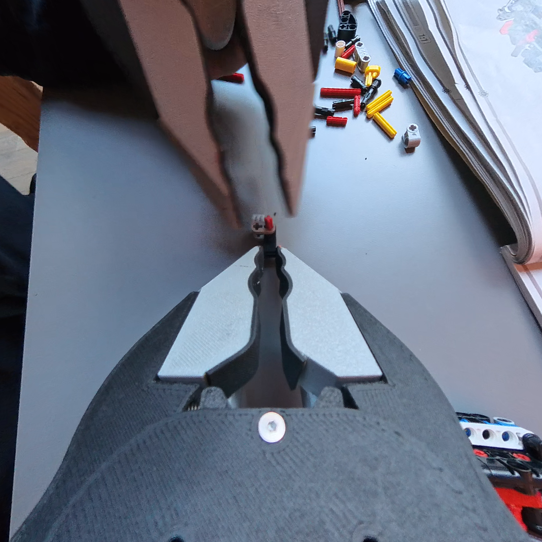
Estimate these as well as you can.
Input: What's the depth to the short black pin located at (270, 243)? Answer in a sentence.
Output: The estimated depth of the short black pin located at (270, 243) from the camera is 148 mm.
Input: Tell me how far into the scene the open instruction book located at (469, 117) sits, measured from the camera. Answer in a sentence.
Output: Looking through the camera, the open instruction book located at (469, 117) is about 149 mm away.
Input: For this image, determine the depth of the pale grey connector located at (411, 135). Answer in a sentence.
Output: Looking through the camera, the pale grey connector located at (411, 135) is about 160 mm away.
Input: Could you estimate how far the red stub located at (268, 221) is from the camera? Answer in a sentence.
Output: The photo places the red stub located at (268, 221) at a depth of 136 mm.
